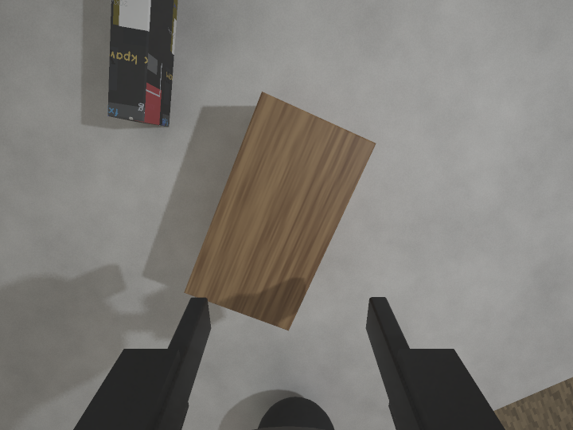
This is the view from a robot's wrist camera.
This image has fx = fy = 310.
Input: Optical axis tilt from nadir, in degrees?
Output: 12
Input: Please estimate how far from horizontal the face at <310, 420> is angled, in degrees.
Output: 77
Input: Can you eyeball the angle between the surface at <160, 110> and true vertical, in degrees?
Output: 0
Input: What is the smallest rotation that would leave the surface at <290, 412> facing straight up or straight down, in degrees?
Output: 88
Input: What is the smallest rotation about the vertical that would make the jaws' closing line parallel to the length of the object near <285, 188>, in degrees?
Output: 67
